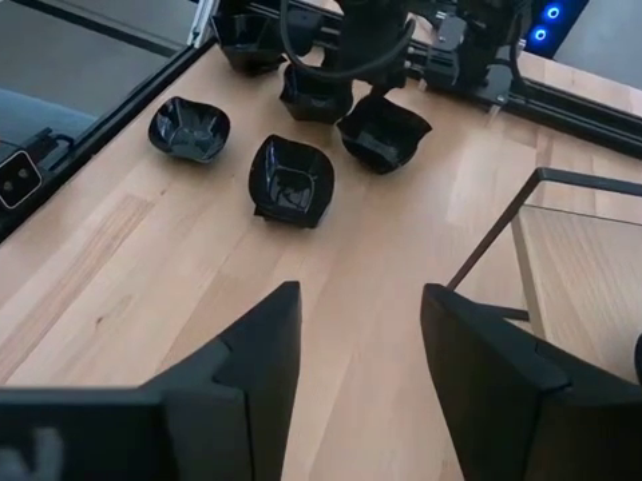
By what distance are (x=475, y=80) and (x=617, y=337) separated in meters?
0.512

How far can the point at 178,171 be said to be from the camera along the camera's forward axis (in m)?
0.479

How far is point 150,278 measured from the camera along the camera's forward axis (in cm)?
39.0

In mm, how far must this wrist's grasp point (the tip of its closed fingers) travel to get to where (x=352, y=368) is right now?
275

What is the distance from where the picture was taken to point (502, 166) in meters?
0.601

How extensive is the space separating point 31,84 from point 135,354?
2.123m

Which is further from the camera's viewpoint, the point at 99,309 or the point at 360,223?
the point at 360,223

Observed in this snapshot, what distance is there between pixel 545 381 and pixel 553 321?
213 millimetres

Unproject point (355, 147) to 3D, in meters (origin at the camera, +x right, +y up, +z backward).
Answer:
(0.043, 0.118, -0.554)

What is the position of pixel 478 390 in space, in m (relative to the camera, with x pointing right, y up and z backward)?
(0.028, -0.026, -0.076)

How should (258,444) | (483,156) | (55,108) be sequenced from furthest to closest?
(55,108)
(483,156)
(258,444)

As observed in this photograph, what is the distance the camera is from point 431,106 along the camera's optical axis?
0.665 m

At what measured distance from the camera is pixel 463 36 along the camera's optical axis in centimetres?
62.6

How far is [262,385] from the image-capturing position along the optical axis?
0.069 meters

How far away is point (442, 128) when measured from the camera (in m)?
0.634

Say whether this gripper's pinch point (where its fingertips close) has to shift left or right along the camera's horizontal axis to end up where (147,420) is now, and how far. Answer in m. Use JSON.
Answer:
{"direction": "left", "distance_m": 0.024}

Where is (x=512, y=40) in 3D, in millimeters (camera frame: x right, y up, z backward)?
(262, 273, -590)

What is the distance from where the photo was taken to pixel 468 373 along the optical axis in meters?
0.080

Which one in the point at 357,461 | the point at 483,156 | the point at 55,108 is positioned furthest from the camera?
the point at 55,108

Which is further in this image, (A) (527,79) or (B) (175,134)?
(A) (527,79)

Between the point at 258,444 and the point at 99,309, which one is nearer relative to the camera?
the point at 258,444

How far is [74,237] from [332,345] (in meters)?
0.260

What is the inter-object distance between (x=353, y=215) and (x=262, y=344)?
0.439 metres

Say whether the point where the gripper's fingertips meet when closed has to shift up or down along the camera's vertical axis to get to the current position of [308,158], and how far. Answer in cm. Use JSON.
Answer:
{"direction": "up", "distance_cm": 11.3}

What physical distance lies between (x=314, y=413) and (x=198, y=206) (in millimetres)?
240

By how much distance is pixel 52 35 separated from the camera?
2.185m

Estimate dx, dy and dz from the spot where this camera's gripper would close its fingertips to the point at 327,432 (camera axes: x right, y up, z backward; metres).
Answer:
(-0.006, -0.130, -0.226)
